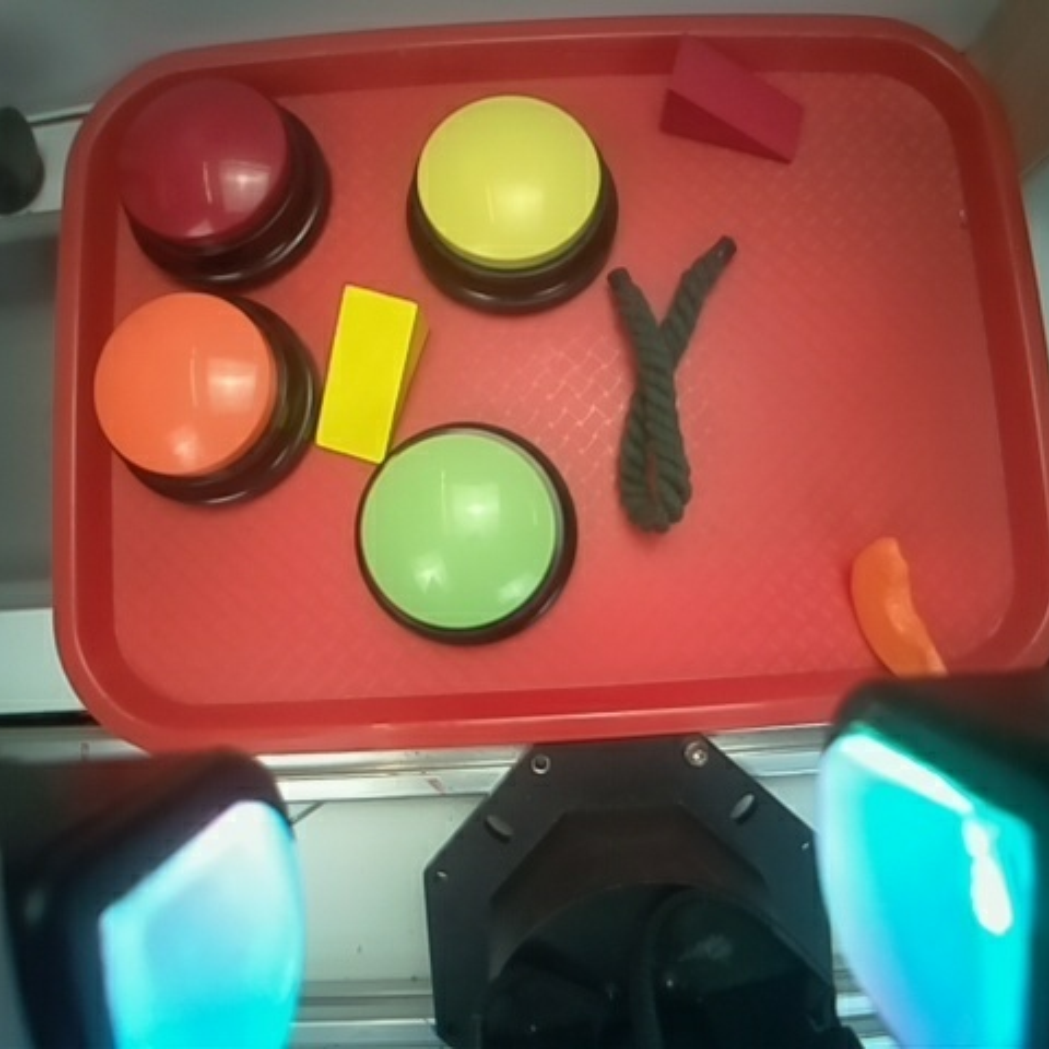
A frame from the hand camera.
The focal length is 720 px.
### In a frame centered on the red wedge at (x=728, y=101) with image x pointing right, is the x coordinate of the orange crescent positive or negative?
positive

### A vertical line sweeps across the photo from left to right. Which does it reach last, the orange crescent or the green button at (x=462, y=532)?
the orange crescent

### To centre the red wedge at (x=728, y=101) by extending the frame, which side should I extend, right or left?
right

